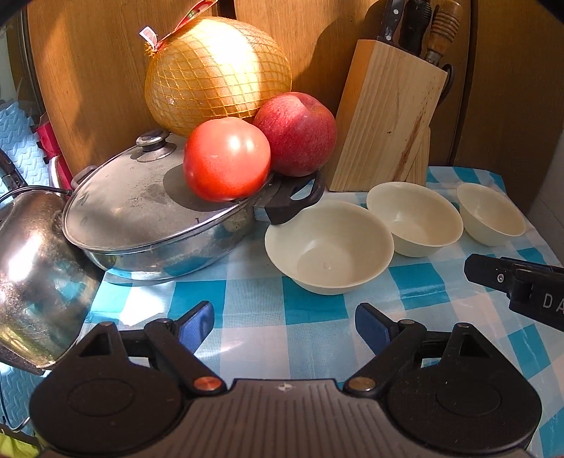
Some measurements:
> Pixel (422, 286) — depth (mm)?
241
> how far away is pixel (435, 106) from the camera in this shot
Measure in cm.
27.2
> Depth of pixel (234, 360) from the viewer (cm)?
19.8
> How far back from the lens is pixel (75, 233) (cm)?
19.6
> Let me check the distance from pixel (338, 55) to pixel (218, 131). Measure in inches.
10.0
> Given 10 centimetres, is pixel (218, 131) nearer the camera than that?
No.
